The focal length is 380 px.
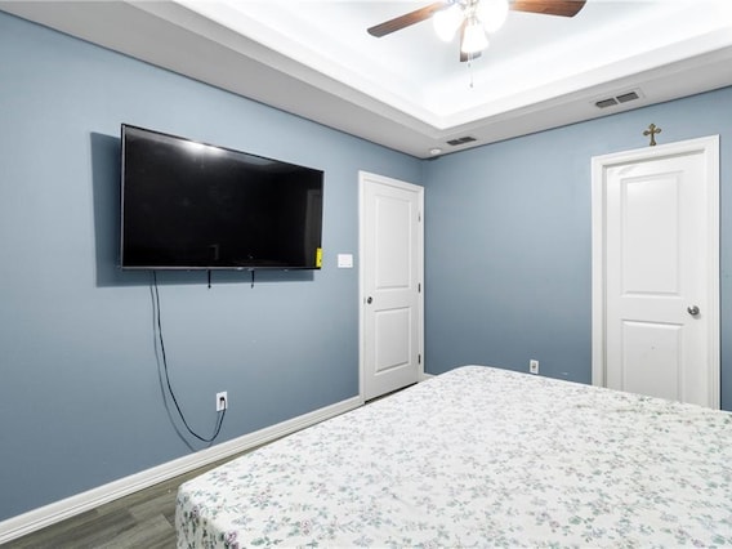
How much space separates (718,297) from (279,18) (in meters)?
3.35

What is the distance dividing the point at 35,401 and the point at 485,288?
327 cm

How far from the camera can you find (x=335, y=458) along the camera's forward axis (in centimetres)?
108

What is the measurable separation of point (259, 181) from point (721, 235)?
3117 mm

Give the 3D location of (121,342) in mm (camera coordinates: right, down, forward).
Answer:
(-1341, 373, 2159)

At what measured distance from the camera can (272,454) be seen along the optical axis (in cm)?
112

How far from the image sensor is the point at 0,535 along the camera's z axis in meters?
1.81

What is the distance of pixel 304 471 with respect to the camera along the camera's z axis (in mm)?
1019

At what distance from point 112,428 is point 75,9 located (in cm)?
207

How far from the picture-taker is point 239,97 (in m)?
2.64

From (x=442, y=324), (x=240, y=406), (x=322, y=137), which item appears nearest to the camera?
(x=240, y=406)

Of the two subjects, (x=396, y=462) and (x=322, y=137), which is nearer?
(x=396, y=462)

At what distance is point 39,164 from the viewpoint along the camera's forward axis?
6.28 feet

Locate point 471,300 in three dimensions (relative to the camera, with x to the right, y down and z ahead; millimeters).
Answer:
(1047, 262, 3730)

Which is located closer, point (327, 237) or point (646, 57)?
point (646, 57)

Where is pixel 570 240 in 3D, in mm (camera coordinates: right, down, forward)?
(1707, -284, 3104)

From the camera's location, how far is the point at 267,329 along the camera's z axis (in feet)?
9.25

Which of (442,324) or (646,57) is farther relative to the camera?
(442,324)

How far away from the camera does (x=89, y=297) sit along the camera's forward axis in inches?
81.1

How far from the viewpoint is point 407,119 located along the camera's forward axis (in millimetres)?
3055

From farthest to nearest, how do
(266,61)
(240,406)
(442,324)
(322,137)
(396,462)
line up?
(442,324) > (322,137) > (240,406) > (266,61) > (396,462)

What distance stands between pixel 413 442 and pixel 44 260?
197cm

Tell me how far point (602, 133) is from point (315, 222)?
7.78ft
